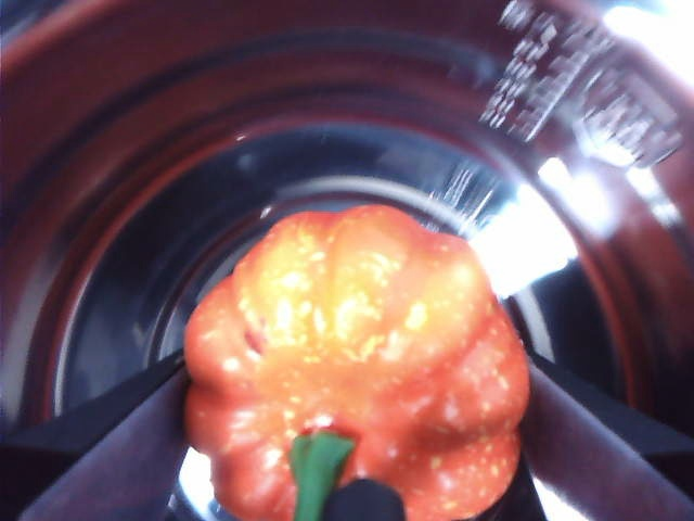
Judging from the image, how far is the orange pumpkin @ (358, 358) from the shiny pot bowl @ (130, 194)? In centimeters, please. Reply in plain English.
10.9 centimetres
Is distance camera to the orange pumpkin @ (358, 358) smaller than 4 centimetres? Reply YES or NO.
NO
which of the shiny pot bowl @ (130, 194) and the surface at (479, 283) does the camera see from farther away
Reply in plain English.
The shiny pot bowl @ (130, 194) is deeper.
